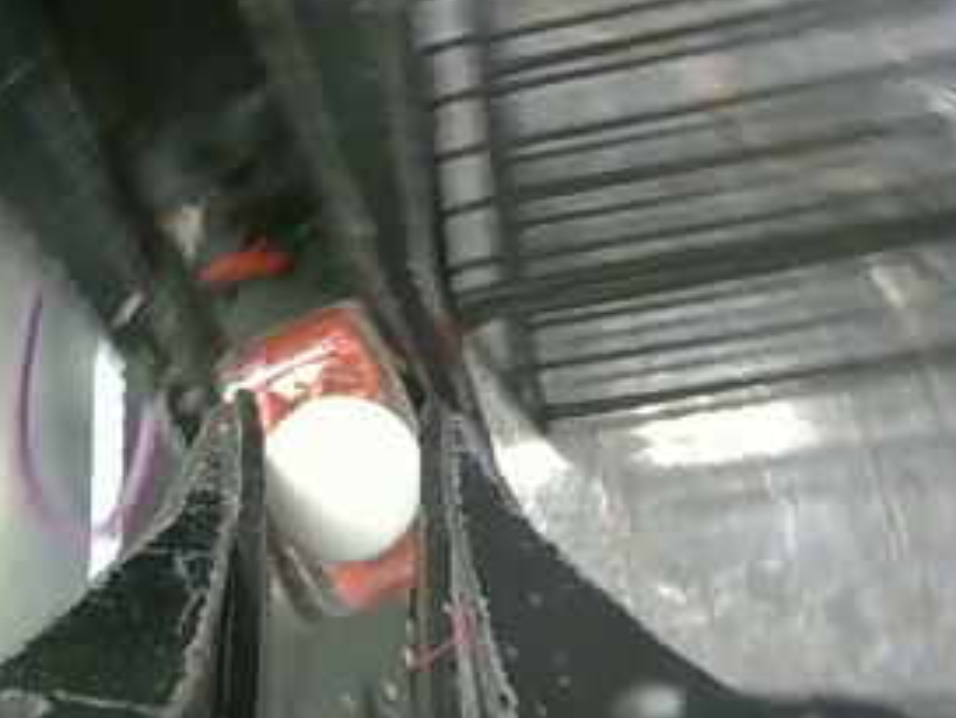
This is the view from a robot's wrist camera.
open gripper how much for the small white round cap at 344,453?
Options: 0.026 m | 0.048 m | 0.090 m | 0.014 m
0.014 m

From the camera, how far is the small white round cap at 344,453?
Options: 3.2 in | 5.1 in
5.1 in

